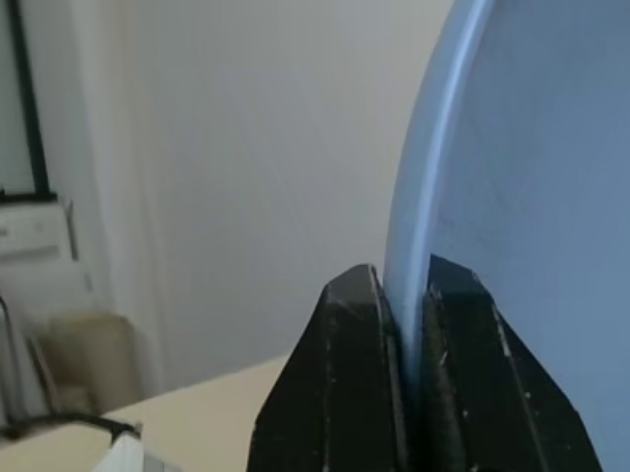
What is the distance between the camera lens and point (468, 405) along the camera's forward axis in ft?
0.210

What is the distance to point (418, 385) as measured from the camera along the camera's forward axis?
73 millimetres

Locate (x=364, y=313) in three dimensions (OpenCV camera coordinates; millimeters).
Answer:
(6, 9, 73)

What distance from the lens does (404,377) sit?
7.4cm

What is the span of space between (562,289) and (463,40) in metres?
0.069

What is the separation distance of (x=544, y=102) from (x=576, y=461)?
0.073 meters

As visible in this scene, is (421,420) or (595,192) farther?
(595,192)

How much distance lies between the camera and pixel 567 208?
0.403ft

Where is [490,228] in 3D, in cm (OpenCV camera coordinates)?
(3.1, -0.1, 11.2)

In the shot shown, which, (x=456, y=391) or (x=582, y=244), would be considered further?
(x=582, y=244)

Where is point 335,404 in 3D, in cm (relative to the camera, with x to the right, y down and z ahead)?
(0.2, 1.7, 6.4)

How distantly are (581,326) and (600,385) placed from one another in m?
0.015

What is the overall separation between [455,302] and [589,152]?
0.223ft

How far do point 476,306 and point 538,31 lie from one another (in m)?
0.061

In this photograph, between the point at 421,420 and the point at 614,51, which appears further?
the point at 614,51

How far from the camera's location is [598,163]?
4.97 inches

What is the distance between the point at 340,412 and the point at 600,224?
89 millimetres

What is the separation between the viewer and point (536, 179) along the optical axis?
0.117 metres

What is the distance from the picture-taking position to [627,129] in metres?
0.131

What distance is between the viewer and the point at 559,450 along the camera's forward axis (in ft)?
0.203

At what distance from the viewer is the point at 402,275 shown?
2.98 inches
